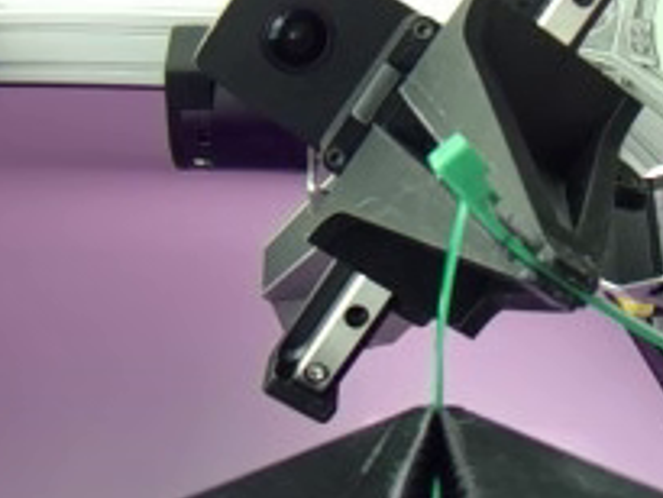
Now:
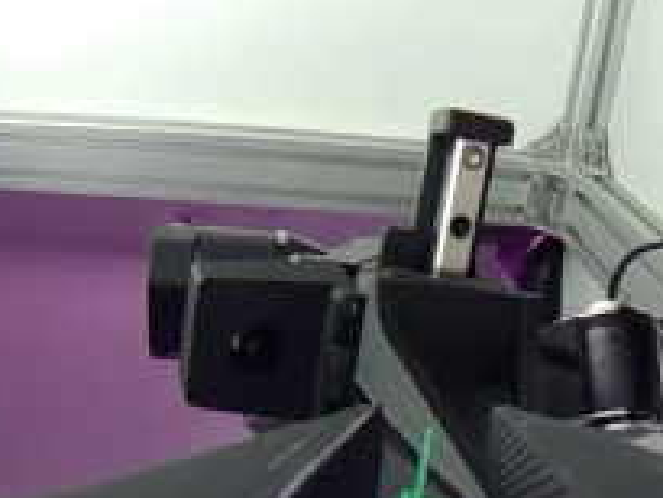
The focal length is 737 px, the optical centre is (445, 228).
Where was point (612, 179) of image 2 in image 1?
[660, 68]
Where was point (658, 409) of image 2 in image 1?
out of view
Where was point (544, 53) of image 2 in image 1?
out of view
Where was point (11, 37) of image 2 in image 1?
out of view
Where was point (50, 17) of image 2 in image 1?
out of view
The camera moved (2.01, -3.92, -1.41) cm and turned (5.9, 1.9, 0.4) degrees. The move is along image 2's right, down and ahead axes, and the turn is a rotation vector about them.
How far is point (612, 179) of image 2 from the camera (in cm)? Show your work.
Match in image 1: (660, 68)
Lens distortion: too large to triangulate
Depth by eye ~ 76.3 cm
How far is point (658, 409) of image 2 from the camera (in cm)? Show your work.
Match in image 1: out of view, so can't triangulate
Depth by eye ~ 43.9 cm
